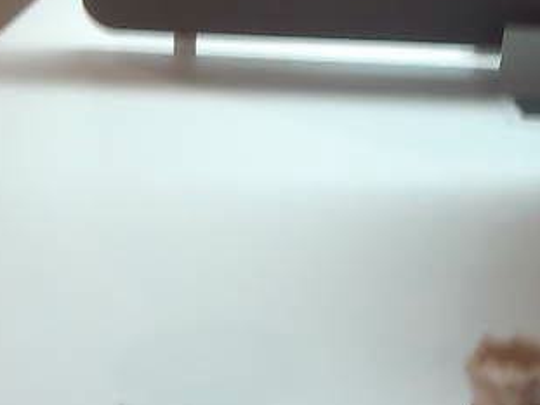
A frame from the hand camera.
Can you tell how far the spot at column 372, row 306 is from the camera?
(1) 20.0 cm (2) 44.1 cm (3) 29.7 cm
2
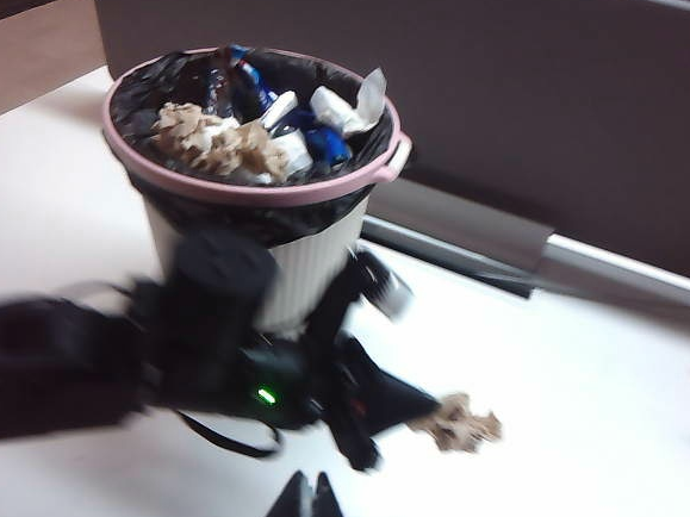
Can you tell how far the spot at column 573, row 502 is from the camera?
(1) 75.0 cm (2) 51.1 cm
2
